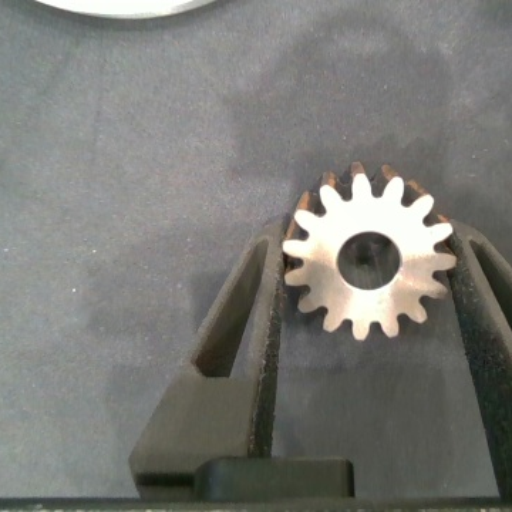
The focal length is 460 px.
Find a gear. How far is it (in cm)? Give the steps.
Position in the image: (374, 215)
Edges: (299, 207), (423, 295)
Span in the image = sqrt((423 - 299)**2 + (295 - 207)**2) = 152 px
True span ~ 3.6 cm
Distance = focal length * true span / span in the image = 460 * 3.6 / 152 = 10.9 cm
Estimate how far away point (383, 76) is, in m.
0.120
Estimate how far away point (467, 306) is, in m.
0.101
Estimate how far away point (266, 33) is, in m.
0.119
